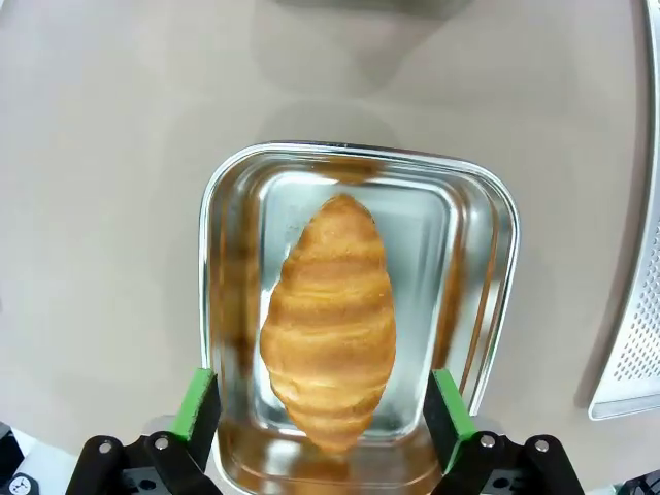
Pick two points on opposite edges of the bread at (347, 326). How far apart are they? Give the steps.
True size ≈ 6.2 cm
Edges: (270, 304), (395, 340)
Size in the image = √((395 - 270)² + (340 - 304)²) = 130 px
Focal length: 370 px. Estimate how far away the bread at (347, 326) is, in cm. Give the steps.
Distance = focal length × true size / size in the image = 370 × 6.2 / 130 = 17.6 cm
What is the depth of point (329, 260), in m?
0.166
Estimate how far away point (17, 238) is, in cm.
20.3
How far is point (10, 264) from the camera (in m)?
0.209
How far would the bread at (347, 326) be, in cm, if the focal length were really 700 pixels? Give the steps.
Distance = focal length × true size / size in the image = 700 × 6.2 / 130 = 33.4 cm
